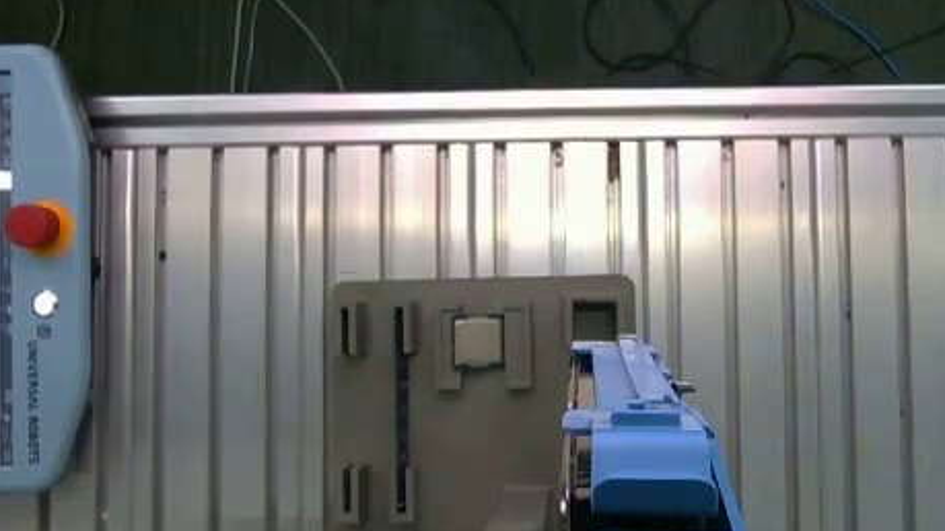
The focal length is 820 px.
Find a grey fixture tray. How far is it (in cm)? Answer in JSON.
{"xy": [468, 439], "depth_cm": 55.5}
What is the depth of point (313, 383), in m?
0.567
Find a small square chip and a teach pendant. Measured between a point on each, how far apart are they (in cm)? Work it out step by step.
Small square chip: pixel (478, 346), depth ≈ 55.0 cm
Teach pendant: pixel (1, 276), depth ≈ 53.7 cm
Difference across the image ≈ 32.0 cm
Depth difference = 55.0 - 53.7 = 1.3 cm
Distance = sqrt(difference across the image^2 + depth difference^2) = sqrt(32.0^2 + 1.3^2) = 32.0 cm
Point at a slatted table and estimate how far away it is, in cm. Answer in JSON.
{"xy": [917, 400], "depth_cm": 56.6}
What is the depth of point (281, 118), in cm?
57.7
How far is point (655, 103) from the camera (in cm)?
57.6
